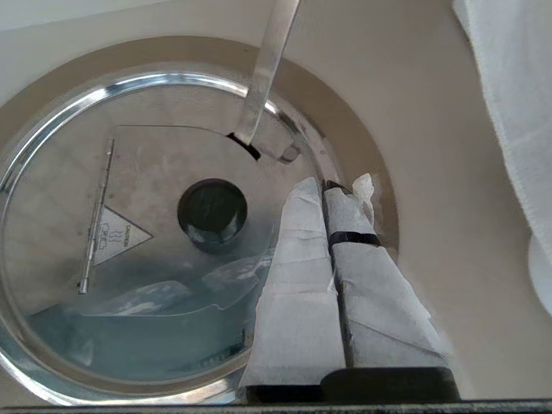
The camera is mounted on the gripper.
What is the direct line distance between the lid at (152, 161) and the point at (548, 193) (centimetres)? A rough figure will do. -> 25
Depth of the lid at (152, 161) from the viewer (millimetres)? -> 261
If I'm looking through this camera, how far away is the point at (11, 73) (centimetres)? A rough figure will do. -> 28
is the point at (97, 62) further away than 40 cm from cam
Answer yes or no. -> No.
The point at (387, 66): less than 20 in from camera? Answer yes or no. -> Yes.
